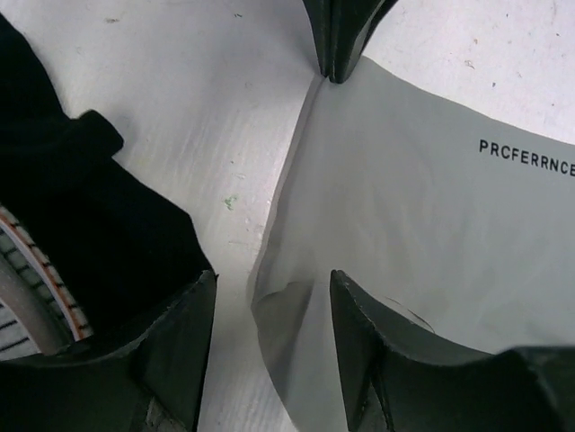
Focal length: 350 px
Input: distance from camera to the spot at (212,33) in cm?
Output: 15.8 cm
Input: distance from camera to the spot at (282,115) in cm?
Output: 16.6 cm
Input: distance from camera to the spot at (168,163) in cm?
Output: 15.0 cm
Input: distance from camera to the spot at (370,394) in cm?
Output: 8.0 cm
